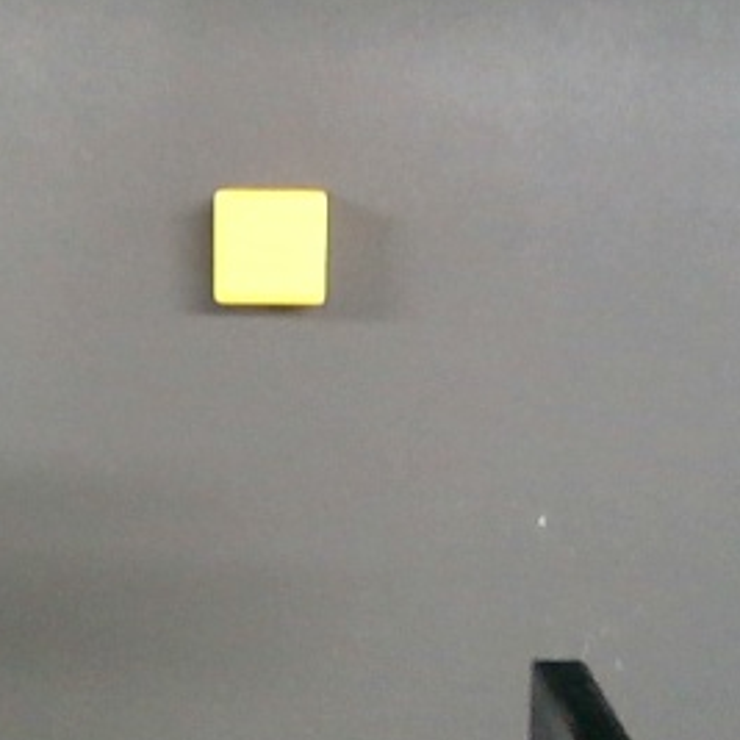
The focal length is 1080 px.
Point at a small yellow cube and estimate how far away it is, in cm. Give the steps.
Position in the image: (267, 225)
Endpoints: (271, 189), (271, 306)
Span in pixels = 306 - 189 = 117 px
Physical span ~ 5.2 cm
Distance from the camera = focal length * physical span / span in pixels = 1080 * 5.2 / 117 = 48.0 cm
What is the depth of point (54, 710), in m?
0.562
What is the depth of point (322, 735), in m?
0.558
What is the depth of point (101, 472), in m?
0.545
